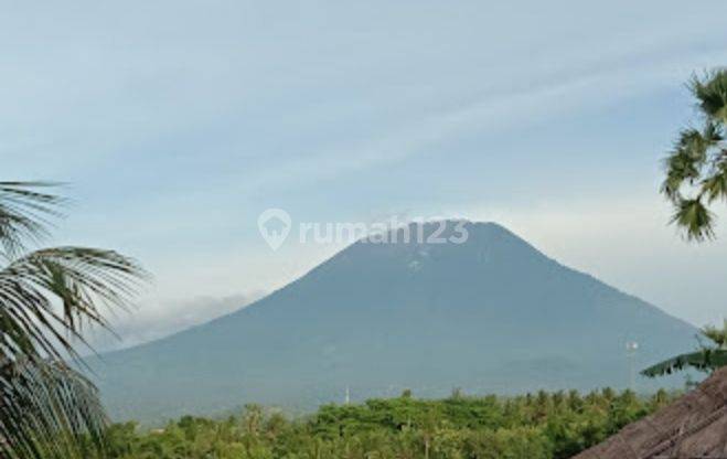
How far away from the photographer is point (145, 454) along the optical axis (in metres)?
13.3

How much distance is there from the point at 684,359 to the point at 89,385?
480 inches

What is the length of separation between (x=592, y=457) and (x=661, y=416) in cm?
50

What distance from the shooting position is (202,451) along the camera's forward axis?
13.5 metres

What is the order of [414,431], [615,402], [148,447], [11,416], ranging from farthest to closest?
[615,402], [414,431], [148,447], [11,416]

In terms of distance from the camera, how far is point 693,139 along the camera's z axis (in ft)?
48.6

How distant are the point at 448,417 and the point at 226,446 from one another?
7828 mm

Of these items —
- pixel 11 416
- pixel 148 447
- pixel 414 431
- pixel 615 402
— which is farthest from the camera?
pixel 615 402

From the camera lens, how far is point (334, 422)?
19828mm

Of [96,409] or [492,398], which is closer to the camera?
[96,409]

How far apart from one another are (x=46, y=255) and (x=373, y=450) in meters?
9.71

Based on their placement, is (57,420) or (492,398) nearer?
(57,420)

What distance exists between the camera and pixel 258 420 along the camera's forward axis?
56.1ft

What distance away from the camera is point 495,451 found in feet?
46.3

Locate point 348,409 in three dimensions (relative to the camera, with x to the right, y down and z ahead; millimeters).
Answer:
(-273, 3190, 20688)

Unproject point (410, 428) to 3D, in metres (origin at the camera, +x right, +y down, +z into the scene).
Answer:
(0.76, 3.19, 18.72)

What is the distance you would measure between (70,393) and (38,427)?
176 mm

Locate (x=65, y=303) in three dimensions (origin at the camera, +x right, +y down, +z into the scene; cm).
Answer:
(-116, 29, 456)

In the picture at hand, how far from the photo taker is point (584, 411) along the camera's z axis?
18844mm

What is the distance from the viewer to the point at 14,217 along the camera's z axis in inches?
183

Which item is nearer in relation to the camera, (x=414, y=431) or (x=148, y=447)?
(x=148, y=447)

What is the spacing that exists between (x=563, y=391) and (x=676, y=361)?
5.95 metres

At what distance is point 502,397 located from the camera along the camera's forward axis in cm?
2292
